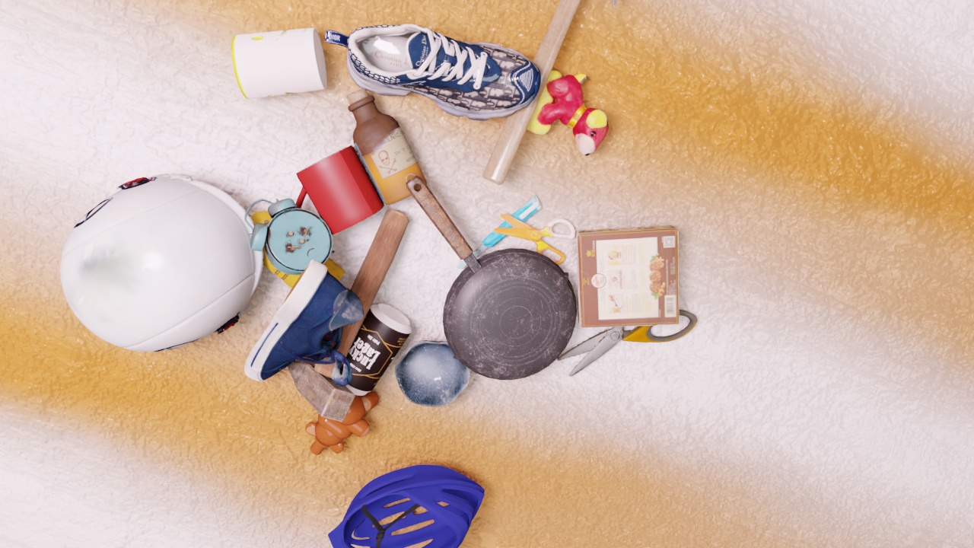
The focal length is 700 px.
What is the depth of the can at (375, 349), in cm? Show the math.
Edge pixels: (397, 309), (349, 390)
Real span ≈ 14.0 cm
Span in pixels = √((397 − 349)² + (390 − 309)²) = 94 px
Distance = focal length × real span / span in pixels = 700 × 14.0 / 94 = 104.3 cm
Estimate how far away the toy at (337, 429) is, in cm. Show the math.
Edge pixels: (309, 434), (379, 396)
Real span ≈ 12.3 cm
Span in pixels = √((379 − 309)² + (434 − 396)²) = 80 px
Distance = focal length × real span / span in pixels = 700 × 12.3 / 80 = 107.6 cm
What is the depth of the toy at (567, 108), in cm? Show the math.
Edge pixels: (538, 100), (607, 130)
Real span ≈ 10.5 cm
Span in pixels = √((607 − 538)² + (130 − 100)²) = 75 px
Distance = focal length × real span / span in pixels = 700 × 10.5 / 75 = 98.0 cm
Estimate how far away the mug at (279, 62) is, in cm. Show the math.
Edge pixels: (233, 68), (324, 56)
Real span ≈ 12.2 cm
Span in pixels = √((324 − 233)² + (68 − 56)²) = 92 px
Distance = focal length × real span / span in pixels = 700 × 12.2 / 92 = 92.8 cm
